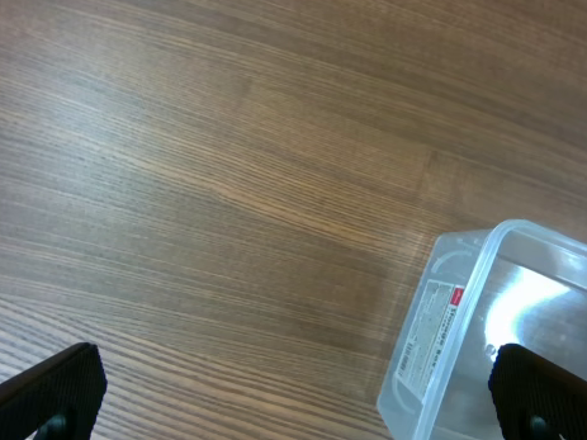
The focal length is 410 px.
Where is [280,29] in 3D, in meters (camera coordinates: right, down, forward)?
(-0.010, -0.156, 0.336)

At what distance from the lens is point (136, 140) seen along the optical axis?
32.1 centimetres

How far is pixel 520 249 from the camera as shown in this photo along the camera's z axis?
1.122 ft

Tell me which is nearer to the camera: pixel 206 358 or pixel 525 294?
pixel 206 358

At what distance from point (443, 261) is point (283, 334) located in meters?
0.138

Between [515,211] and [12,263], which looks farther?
[515,211]

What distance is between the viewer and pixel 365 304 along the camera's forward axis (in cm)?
34.1

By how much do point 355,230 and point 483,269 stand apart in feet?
0.387

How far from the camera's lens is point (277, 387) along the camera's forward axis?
332mm

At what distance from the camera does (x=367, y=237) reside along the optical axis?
0.342 meters

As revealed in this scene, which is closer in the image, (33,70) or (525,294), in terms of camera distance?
(33,70)

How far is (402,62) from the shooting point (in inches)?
13.67

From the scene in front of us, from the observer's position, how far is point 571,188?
1.196 feet

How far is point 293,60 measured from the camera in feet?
1.104

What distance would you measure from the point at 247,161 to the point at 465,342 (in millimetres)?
241

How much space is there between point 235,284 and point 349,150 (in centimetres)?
14.4

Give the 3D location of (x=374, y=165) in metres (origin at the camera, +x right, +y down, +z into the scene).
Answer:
(0.068, -0.046, 0.343)

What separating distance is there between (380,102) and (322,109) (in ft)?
0.166

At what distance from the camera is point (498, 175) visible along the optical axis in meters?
0.356

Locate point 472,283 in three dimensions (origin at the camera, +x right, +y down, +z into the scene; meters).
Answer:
(0.107, 0.038, 0.243)

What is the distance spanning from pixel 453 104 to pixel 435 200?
8.5cm
